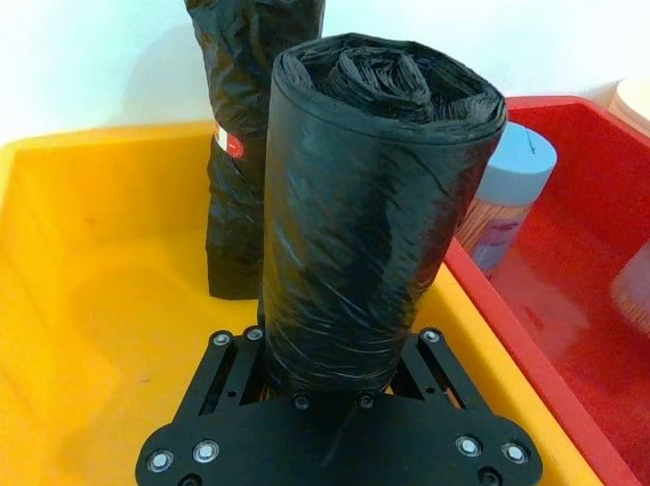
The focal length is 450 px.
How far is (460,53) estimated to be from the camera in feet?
0.890

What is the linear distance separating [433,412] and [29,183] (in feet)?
0.734

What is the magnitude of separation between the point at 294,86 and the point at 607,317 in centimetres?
26.3

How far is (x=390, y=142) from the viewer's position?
7.3 centimetres

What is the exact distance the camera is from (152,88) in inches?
9.30

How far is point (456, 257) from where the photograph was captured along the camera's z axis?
0.620 ft

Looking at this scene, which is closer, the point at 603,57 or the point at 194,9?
the point at 194,9

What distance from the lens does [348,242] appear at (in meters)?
0.088

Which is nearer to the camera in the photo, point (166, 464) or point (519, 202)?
point (166, 464)

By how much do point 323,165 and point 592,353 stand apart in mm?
233

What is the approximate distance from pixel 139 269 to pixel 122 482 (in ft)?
0.389

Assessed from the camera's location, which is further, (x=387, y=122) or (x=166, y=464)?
(x=166, y=464)

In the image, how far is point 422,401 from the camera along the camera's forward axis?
11.4 centimetres

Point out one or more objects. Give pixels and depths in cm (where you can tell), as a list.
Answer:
- garbage bag (372, 205): 8.2 cm
- red-and-white band (232, 148)

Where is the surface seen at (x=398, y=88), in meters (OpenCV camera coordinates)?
(0.014, -0.030, 0.089)

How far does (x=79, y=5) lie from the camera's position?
202 mm

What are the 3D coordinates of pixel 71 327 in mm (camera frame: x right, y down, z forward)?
(-130, 44, 224)

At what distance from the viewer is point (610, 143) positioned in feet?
0.983
